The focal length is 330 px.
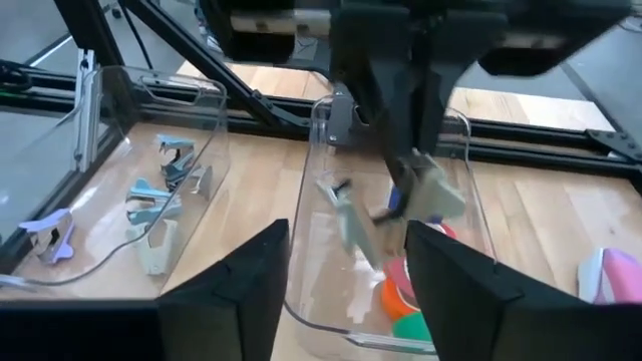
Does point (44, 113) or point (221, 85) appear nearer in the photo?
point (221, 85)

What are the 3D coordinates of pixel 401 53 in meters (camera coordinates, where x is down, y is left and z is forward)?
(-0.058, -0.038, 0.149)

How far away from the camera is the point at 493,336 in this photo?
62 millimetres

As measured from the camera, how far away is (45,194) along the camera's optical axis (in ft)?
1.25

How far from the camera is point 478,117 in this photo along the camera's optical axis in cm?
52.4

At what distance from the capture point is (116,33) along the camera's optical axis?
0.43 meters

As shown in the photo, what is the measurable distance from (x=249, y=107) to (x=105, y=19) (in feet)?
0.64

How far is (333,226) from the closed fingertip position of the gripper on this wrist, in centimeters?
26.7

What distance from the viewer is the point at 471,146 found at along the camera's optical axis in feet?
1.50

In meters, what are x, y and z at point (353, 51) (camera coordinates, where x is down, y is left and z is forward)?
(-0.061, -0.016, 0.154)

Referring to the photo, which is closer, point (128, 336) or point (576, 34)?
point (128, 336)

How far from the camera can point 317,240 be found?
0.36 meters

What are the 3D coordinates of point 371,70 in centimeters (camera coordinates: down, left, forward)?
(-5.1, -2.4, 15.1)

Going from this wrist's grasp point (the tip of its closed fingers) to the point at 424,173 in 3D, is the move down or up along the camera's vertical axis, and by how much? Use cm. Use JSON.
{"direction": "up", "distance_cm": 2.1}

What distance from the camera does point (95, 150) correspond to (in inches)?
16.78

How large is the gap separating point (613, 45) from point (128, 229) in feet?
12.10

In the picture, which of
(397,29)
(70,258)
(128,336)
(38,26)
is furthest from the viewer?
(38,26)

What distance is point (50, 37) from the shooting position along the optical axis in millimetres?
2318

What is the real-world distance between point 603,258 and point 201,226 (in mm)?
418

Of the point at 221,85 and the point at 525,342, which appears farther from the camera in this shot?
the point at 221,85

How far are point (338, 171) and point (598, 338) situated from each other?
392mm

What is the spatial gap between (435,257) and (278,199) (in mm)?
324

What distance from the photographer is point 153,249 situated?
0.32m

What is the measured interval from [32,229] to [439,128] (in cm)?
37.0

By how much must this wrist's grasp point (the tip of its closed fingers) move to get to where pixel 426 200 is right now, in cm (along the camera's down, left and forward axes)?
(-1.0, -3.4, 2.7)

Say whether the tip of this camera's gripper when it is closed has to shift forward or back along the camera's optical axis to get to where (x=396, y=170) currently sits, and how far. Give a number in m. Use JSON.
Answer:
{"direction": "forward", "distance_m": 0.040}

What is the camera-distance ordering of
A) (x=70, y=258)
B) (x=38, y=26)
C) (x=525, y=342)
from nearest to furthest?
1. (x=525, y=342)
2. (x=70, y=258)
3. (x=38, y=26)
